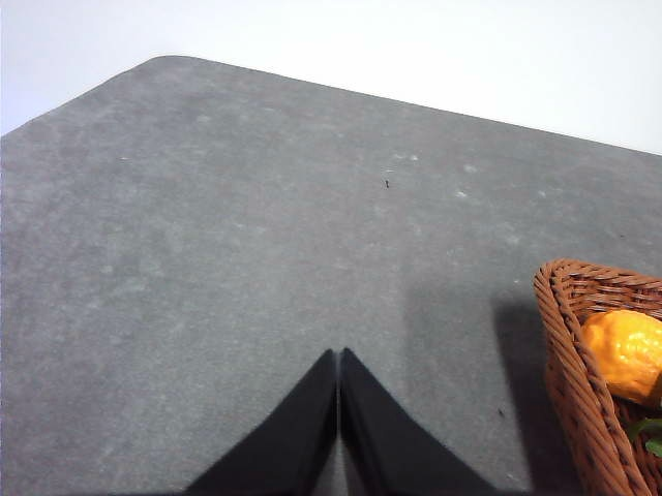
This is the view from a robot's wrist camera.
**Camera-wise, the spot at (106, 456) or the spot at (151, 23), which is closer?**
The spot at (106, 456)

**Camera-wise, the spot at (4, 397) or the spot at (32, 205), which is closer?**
The spot at (4, 397)

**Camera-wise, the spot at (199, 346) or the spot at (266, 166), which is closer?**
The spot at (199, 346)

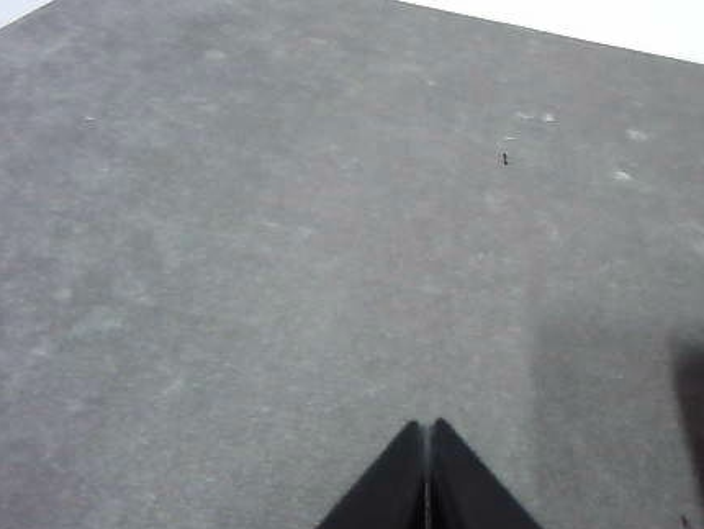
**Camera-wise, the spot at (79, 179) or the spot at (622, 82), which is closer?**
The spot at (79, 179)

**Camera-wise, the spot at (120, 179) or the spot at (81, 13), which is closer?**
The spot at (120, 179)

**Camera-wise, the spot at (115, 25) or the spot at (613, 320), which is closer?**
The spot at (613, 320)

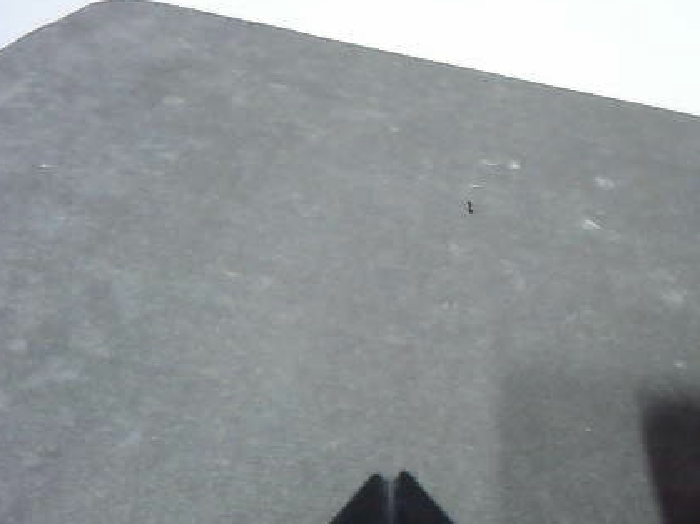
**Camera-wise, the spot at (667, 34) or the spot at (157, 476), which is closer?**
The spot at (157, 476)

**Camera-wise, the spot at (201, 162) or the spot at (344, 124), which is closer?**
The spot at (201, 162)

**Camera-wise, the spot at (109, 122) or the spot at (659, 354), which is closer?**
The spot at (659, 354)

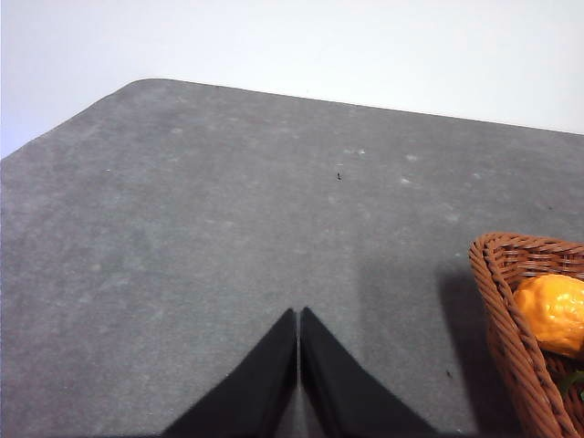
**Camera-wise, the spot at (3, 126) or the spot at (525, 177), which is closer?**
The spot at (525, 177)

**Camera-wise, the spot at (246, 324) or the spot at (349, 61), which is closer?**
The spot at (246, 324)

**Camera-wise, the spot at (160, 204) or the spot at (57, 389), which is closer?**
The spot at (57, 389)

